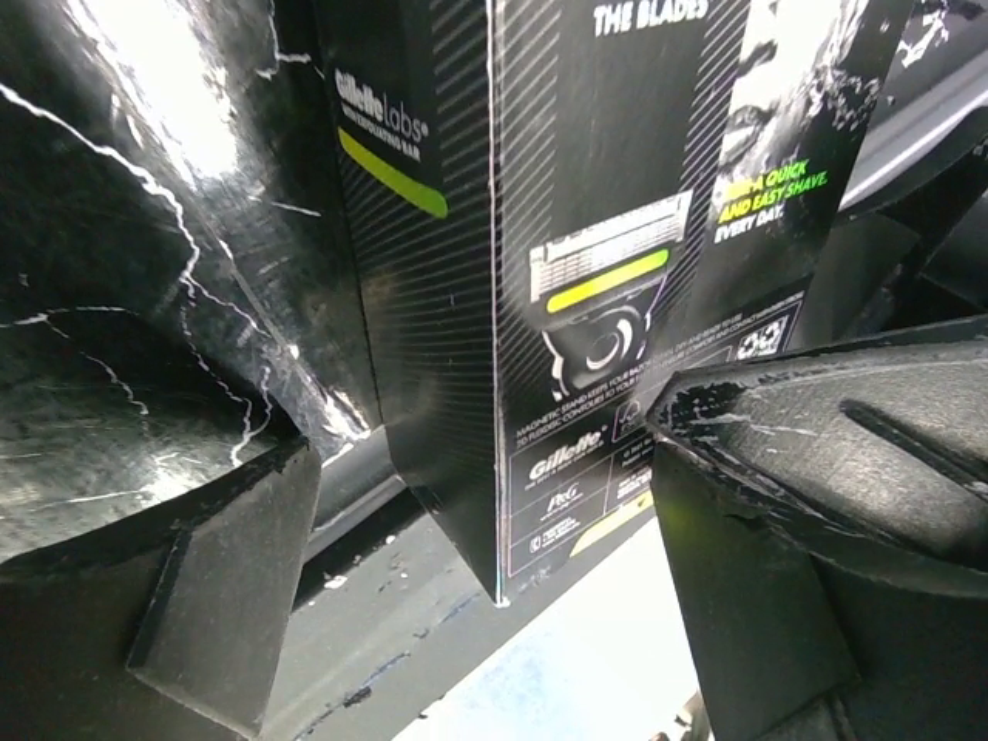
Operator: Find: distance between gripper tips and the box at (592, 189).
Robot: 78 mm
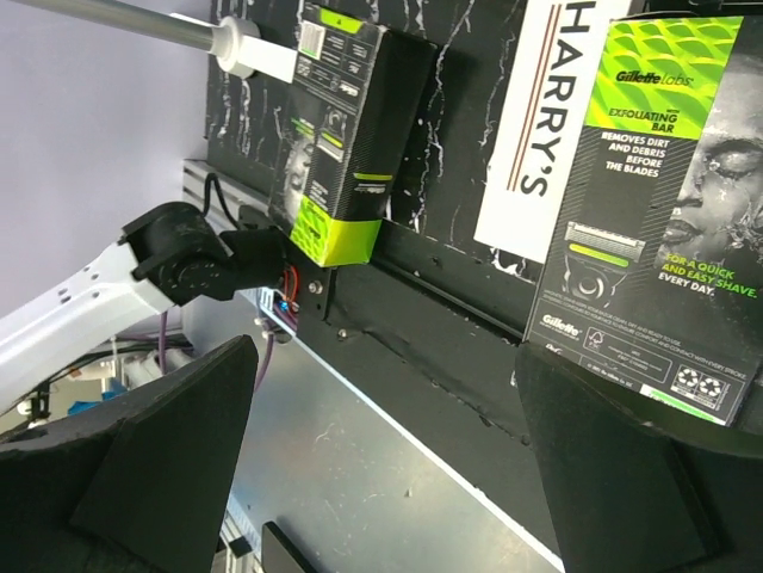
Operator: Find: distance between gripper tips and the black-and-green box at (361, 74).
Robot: 237 mm
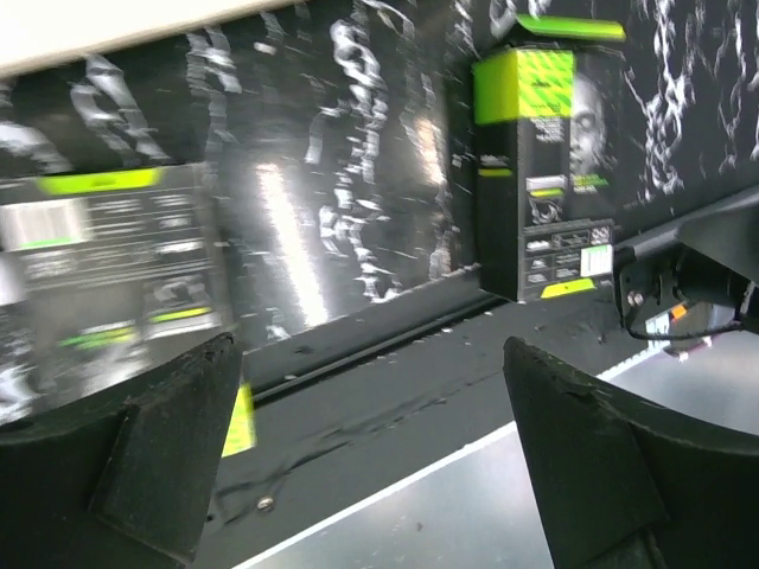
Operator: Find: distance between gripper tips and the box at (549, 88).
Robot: 270 mm
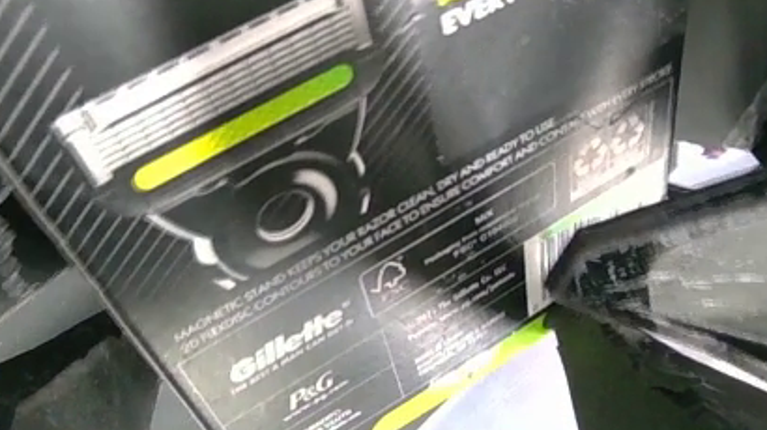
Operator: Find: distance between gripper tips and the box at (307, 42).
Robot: 79 mm
